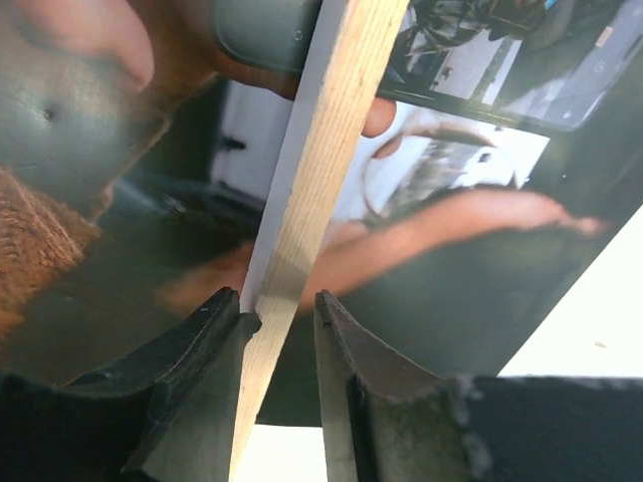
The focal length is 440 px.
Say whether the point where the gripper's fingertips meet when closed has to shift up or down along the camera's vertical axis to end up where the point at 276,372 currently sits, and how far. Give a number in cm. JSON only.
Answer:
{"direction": "down", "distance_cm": 4.2}

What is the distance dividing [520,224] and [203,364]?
0.147 metres

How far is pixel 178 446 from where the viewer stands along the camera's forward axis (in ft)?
0.234

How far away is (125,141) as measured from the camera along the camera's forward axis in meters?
0.126

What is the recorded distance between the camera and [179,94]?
0.403 ft

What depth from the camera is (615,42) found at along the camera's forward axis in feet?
0.490

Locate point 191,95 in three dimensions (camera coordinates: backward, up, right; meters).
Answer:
(-0.124, 0.042, -0.038)

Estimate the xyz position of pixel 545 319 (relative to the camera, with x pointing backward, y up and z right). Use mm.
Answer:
(-228, -40, 113)

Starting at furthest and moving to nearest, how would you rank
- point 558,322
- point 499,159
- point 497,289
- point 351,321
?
point 558,322
point 497,289
point 499,159
point 351,321

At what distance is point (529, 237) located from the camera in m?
0.191

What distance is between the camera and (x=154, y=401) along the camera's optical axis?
0.198 feet

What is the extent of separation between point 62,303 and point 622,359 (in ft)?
0.994

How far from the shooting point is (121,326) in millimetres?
164

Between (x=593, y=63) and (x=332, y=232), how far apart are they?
104mm

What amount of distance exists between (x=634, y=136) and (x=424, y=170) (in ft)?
0.281

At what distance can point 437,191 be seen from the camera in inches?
6.51

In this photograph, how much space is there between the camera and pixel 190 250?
15.3cm

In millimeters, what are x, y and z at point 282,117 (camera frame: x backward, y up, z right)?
(-134, 38, -12)

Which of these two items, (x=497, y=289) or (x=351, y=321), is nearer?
(x=351, y=321)

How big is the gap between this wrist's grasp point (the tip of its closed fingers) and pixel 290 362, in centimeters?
6.2

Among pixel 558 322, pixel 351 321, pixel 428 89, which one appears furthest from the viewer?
pixel 558 322

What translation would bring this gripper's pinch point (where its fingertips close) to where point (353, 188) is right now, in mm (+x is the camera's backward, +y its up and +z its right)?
(-7, 37, 27)

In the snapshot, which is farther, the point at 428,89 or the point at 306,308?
the point at 306,308

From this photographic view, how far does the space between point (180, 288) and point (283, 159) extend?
65mm

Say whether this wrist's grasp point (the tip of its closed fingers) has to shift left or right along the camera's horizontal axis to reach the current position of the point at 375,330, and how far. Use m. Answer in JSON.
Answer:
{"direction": "right", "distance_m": 0.040}

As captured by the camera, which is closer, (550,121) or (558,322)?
(550,121)

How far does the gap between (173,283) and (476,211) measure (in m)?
0.121
